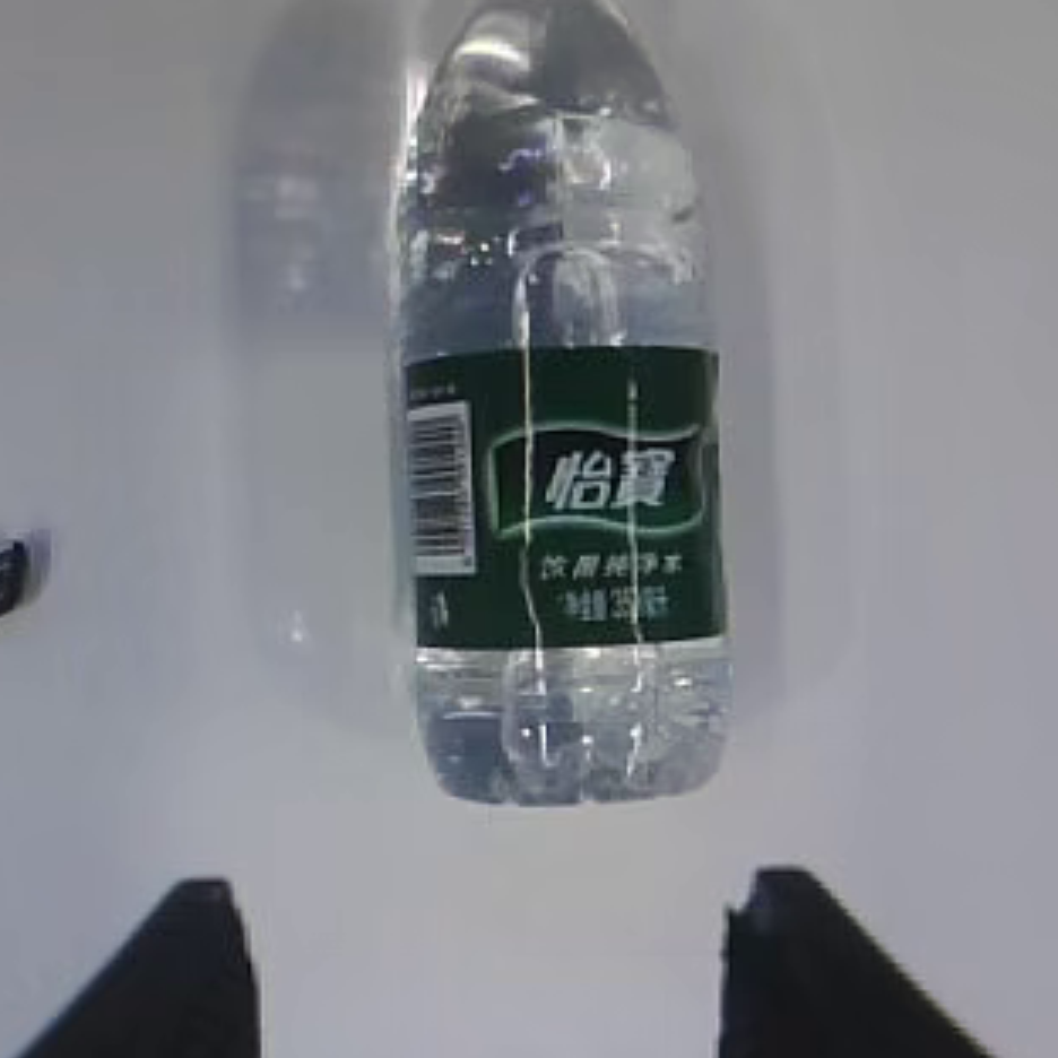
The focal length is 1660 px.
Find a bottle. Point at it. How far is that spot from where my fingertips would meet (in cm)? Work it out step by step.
Where the fingertips would meet: pixel (486, 923), depth ~ 12.1 cm
Bottle: pixel (547, 228), depth ~ 29.8 cm
Forward = object depth - fingertip depth = 29.8 - 12.1 = 17.7 cm
Right of the fingertips ~ 0.9 cm
Down from the fingertips ~ -8.7 cm
Distance = sqrt(forward**2 + right**2 + down**2) = sqrt(17.7**2 + 0.9**2 + (-8.7)**2) = 19.7 cm
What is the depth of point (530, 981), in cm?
35.6
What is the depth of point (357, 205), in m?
0.349
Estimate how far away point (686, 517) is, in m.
0.302
